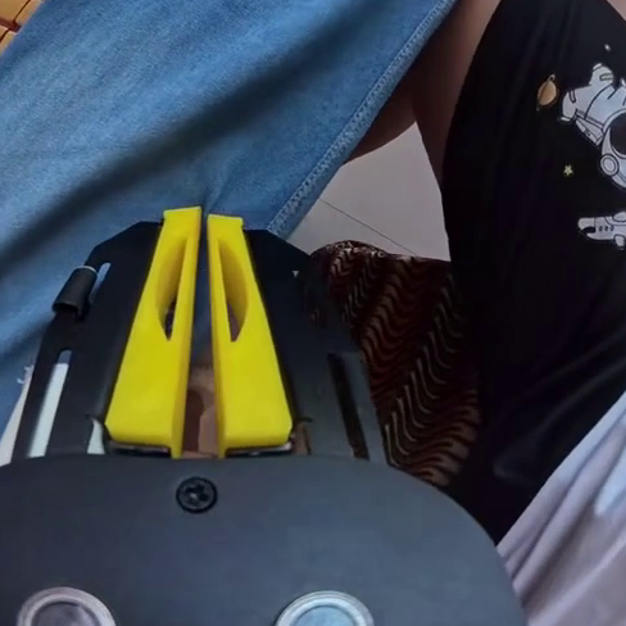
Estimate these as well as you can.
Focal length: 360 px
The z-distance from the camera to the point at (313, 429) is 7.3 cm.
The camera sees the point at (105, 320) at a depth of 7.4 cm.
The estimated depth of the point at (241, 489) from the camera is 5.6 cm.
